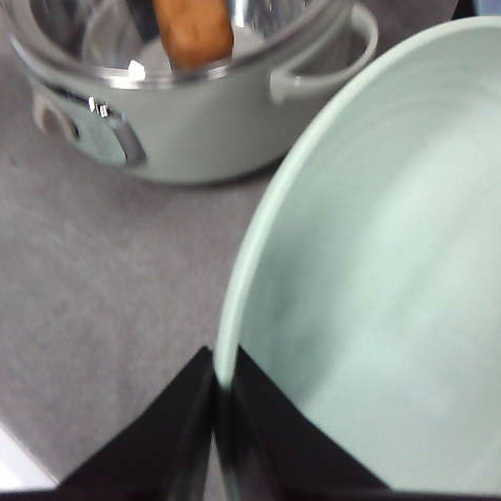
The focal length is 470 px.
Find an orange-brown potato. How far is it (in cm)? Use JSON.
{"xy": [195, 26], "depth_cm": 33.1}
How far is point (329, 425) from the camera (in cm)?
15.7
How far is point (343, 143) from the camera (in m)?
0.13
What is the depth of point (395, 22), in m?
0.43
